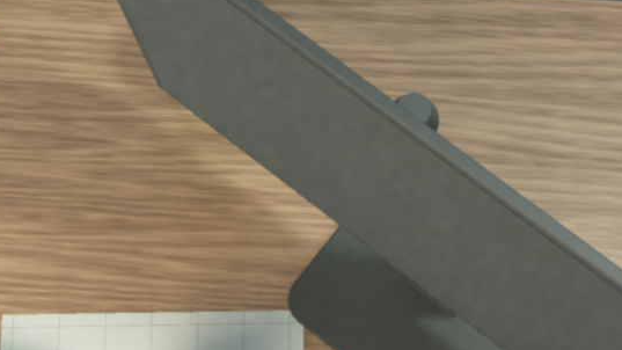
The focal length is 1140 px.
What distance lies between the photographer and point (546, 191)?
3.550ft

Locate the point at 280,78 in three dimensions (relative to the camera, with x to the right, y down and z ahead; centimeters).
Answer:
(-1.9, -6.0, 71.0)

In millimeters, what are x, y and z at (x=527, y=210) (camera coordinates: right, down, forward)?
(116, 19, 601)

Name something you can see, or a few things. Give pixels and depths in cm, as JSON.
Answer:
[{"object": "monitor", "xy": [451, 247], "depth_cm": 77.3}]

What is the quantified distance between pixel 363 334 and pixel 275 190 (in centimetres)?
16.3

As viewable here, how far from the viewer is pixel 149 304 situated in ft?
3.502

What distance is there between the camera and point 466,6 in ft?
3.729

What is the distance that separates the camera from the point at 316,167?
0.854 m

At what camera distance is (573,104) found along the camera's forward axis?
1105mm

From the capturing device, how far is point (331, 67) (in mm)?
627

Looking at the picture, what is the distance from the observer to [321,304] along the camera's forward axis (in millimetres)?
1049

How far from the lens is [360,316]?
1045 millimetres
